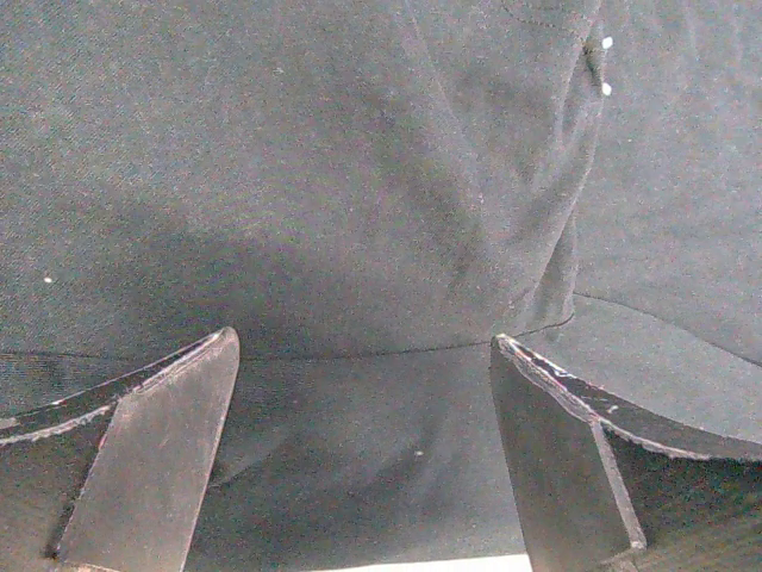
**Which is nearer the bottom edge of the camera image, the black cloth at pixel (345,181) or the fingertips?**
The fingertips.

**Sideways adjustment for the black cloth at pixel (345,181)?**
0.7 cm to the left.

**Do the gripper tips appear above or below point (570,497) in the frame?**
Above.

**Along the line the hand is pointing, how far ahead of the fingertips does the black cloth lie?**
5.2 cm.

